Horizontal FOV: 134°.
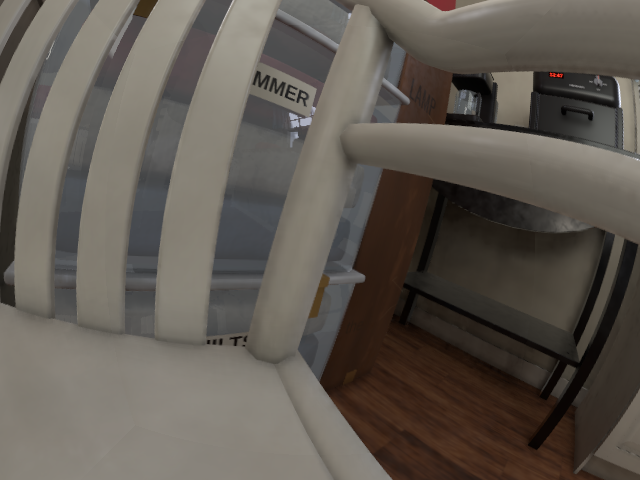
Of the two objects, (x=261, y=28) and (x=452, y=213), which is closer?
(x=261, y=28)

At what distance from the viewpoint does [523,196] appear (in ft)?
0.267

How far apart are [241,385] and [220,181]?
0.444 ft

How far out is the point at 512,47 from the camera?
0.086 metres

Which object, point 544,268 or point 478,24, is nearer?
point 478,24

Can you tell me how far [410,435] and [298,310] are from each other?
71.4cm

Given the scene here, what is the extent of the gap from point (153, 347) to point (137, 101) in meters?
0.173

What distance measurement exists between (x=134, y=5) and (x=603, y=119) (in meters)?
1.116

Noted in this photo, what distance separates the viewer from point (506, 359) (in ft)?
3.330

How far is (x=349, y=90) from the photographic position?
0.163m

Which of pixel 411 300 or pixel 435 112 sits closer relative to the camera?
pixel 435 112

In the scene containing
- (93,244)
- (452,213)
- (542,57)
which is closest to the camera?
(542,57)

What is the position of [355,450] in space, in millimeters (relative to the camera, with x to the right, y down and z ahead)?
(19, 112, 115)

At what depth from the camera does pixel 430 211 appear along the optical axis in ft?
4.647

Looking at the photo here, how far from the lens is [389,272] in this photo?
0.764 meters

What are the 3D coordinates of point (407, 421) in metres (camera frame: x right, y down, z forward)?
(0.262, 0.544, 0.668)

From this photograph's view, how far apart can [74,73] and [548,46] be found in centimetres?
29.8

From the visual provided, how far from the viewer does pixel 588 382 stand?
68.1 cm

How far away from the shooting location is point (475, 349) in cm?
114.4

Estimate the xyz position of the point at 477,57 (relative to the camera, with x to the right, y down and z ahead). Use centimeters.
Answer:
(8.6, -9.9, 10.8)

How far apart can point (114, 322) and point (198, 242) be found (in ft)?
0.293

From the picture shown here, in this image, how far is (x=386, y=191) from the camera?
64.8cm

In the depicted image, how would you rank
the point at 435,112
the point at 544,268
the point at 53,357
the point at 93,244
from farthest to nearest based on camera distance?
1. the point at 544,268
2. the point at 435,112
3. the point at 93,244
4. the point at 53,357
